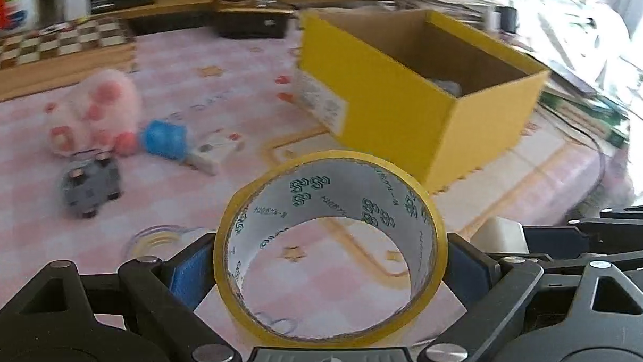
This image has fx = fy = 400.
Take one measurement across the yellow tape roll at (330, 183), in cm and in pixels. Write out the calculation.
Actual size: about 7.4 cm
Edge pixels: (214, 249), (447, 249)
Apparent size = 447 - 214 = 233 px
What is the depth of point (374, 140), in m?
0.40
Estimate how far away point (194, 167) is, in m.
0.37
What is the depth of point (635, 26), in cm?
274.8
